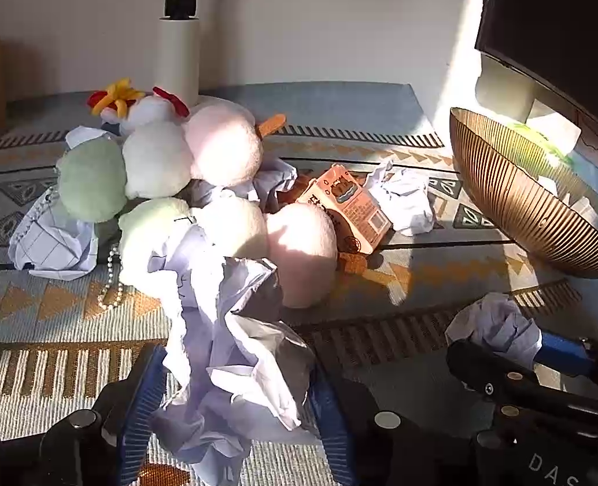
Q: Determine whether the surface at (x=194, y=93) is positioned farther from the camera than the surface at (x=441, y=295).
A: yes
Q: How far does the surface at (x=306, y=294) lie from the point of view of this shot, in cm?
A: Estimated at 17.6 centimetres.
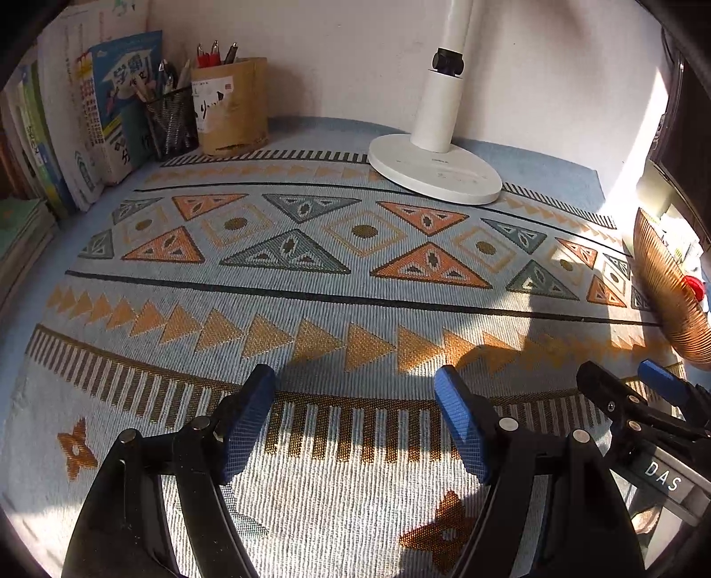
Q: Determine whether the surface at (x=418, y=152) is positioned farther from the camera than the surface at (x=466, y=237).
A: yes
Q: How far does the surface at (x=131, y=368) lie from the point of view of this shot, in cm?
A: Estimated at 11.1 centimetres.
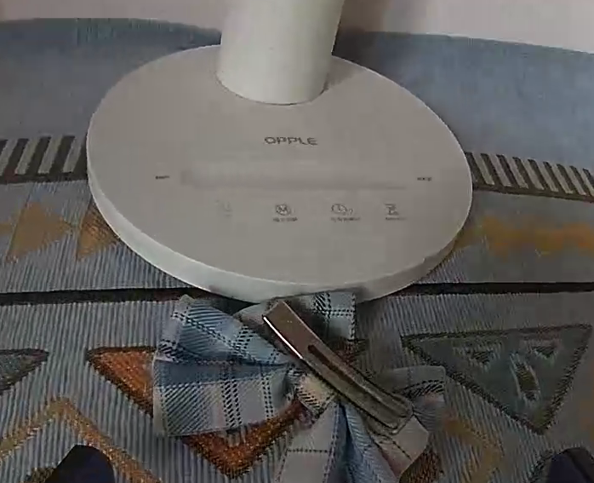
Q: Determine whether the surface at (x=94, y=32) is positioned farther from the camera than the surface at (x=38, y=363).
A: yes
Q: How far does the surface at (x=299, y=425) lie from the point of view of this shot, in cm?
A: Estimated at 13.8 centimetres.
